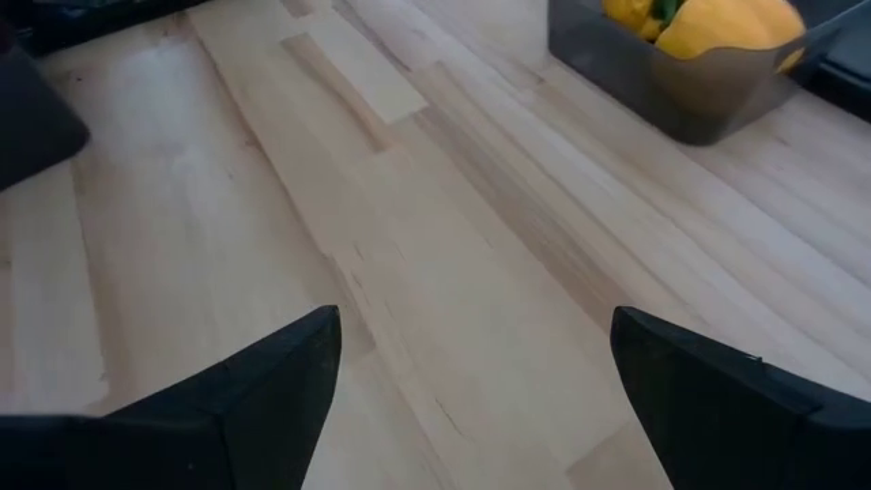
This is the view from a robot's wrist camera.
To center on the dark basket near x=675, y=93, the arm must translate right.
To be level with the dark basket near x=675, y=93, the gripper must still advance twenty-three centimetres.
